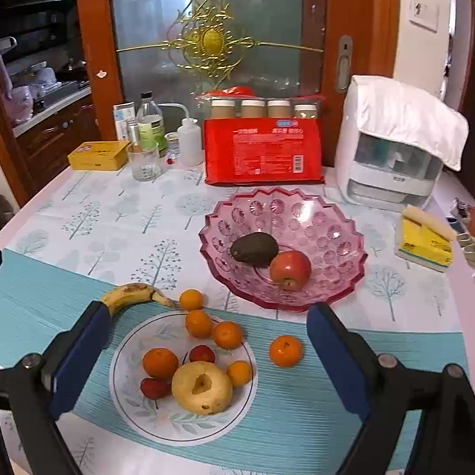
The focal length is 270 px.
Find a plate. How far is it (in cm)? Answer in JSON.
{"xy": [312, 226], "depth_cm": 49.5}
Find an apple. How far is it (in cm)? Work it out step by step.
Location: (290, 270)
Endpoints: (269, 270), (311, 270)
Apparent size = 311 - 269 = 42 px
Physical size: about 6.4 cm
Distance = focal length * physical size / apparent size = 270 * 6.4 / 42 = 41.1 cm
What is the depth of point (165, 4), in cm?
55.5
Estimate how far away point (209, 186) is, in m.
0.657
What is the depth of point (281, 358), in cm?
31.4
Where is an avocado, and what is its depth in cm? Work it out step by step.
Location: (255, 248)
Endpoints: (250, 264), (260, 231)
Apparent size = sqrt((260 - 250)^2 + (264 - 231)^2) = 34 px
Physical size: about 5.7 cm
Distance = focal length * physical size / apparent size = 270 * 5.7 / 34 = 45.3 cm
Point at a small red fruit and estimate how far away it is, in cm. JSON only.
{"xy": [201, 352], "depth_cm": 32.8}
